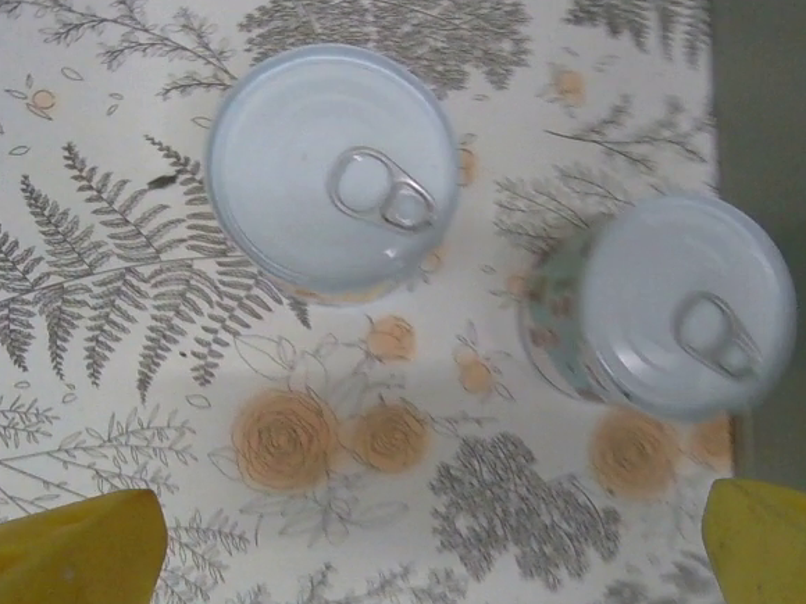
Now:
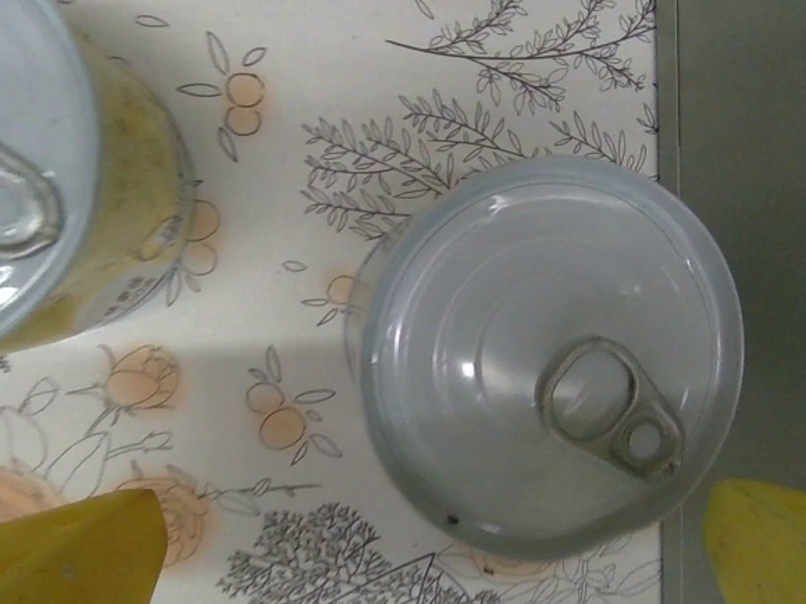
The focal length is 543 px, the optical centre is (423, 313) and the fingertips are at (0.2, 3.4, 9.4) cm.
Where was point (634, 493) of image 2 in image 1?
[729, 387]
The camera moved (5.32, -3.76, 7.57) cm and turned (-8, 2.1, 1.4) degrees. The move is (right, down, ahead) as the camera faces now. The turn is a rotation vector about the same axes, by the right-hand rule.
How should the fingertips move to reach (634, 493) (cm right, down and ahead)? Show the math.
Same point in image 1: (729, 387)
Lens distortion: small
Corrected for the turn = (729, 387) rotated by (8, -2.1, -1.4) degrees = (702, 303)
Disparity in y = 303 - 493 = -190 px
Pixels from centre = 303 - 313 = -10 px
Depth = (focal length · move down - pixels from centre · move ahead) / disparity = (543 · (-3.76) - (-10) · 7.57) / (-190) = (-2041.68 - (-75.7)) / (-190) = -1965.98 / (-190) = 10.3 cm
Right of the camera = (x - centre x) · depth / focal length = (634 - 423) · 10.3 / 543 = 4.0 cm
Down from the camera = (y - centre y) · depth / focal length = (493 - 313) · 10.3 / 543 = 3.4 cm
Offset = (right, down, depth) - fingertips = (4.0, 3.4, 10.3) - (0.2, 3.4, 9.4) = (3.8, 0.0, 0.9) cm
Is that point where the fingertips would close? maybe
